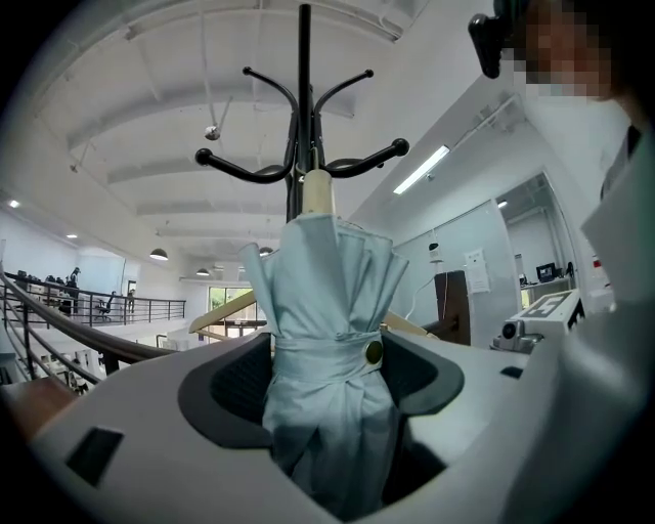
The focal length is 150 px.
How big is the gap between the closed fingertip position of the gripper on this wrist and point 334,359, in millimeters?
48

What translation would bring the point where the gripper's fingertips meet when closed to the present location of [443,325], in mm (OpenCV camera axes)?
(606, 290, 547)

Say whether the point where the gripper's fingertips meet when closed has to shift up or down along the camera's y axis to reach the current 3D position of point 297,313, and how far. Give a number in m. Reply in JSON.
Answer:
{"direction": "up", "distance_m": 0.028}

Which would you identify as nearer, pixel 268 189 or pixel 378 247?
pixel 378 247

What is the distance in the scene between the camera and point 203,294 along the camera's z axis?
4.84 meters

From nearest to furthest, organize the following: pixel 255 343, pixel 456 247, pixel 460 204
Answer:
pixel 255 343
pixel 460 204
pixel 456 247

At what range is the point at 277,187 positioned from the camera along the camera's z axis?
321.4 cm

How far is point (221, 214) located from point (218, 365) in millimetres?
4637

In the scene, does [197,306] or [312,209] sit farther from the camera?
[197,306]

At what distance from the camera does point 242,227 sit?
4298mm

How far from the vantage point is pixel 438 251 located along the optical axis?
74.5 centimetres

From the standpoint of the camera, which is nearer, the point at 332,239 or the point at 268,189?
the point at 332,239

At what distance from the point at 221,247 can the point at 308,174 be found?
20.042 feet

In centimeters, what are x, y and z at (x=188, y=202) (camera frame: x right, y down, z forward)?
(-330.1, -140.5, 288.1)

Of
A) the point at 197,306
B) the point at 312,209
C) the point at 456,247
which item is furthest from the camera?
the point at 197,306

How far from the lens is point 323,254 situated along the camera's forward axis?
0.07m

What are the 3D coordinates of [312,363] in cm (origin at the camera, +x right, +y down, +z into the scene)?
(-0.6, 4.8, 6.3)

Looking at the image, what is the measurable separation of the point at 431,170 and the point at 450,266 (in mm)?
1682

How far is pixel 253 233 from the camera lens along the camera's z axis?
473.4 centimetres

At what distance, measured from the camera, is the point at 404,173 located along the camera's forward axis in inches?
46.68

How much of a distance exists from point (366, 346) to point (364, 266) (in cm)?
4.0

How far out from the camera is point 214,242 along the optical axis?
15.079 ft

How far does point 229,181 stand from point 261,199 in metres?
0.85

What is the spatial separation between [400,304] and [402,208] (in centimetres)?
226.3

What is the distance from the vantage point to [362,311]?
7.1cm

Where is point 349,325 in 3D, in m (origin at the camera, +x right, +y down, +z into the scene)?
(0.011, 0.030, 0.067)

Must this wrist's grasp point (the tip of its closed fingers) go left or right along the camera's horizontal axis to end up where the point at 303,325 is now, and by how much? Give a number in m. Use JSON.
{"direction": "left", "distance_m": 0.018}
